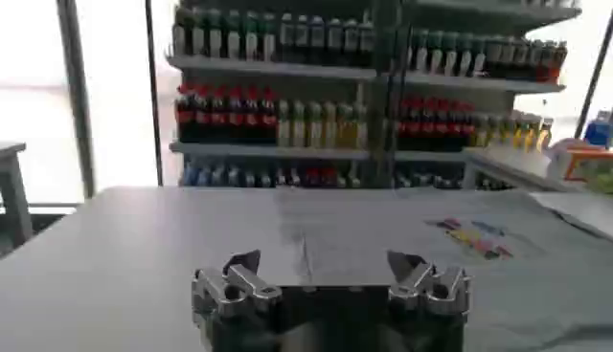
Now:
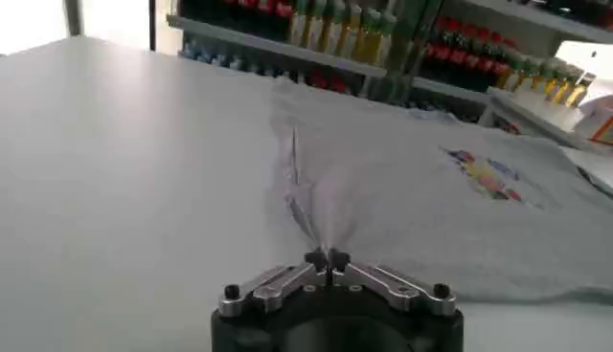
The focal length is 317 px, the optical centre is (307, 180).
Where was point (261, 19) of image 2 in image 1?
[251, 132]
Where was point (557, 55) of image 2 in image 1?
[515, 108]
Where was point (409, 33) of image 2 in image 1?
[380, 117]
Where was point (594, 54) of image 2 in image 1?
[545, 101]
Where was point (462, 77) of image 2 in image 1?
[437, 144]
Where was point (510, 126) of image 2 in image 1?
[492, 178]
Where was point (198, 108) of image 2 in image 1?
[216, 231]
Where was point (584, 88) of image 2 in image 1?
[548, 131]
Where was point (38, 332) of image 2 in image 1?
out of view
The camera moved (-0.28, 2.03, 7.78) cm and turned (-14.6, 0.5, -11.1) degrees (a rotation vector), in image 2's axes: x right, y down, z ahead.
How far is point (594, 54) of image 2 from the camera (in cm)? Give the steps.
Match in image 1: (545, 101)
Lens distortion: small
Corrected for the turn = (545, 101) rotated by (14.6, -0.5, 11.1) degrees = (580, 62)
Disparity in x = 580 − 594 = -14 px
Pixels from centre = 580 − 307 = 273 px
Depth = (focal length × move right − pixels from centre × move ahead) / disparity = (317 × (-0.28) − 273 × 7.78) / (-14) = (-88.76 − 2123.94) / (-14) = -2212.7 / (-14) = 158.0 cm
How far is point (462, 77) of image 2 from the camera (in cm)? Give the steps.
Match in image 1: (437, 144)
Lens distortion: small
Corrected for the turn = (437, 144) rotated by (14.6, -0.5, 11.1) degrees = (453, 86)
Disparity in x = 453 − 462 = -9 px, too small to triangulate
Depth by eye ≈ 140.3 cm
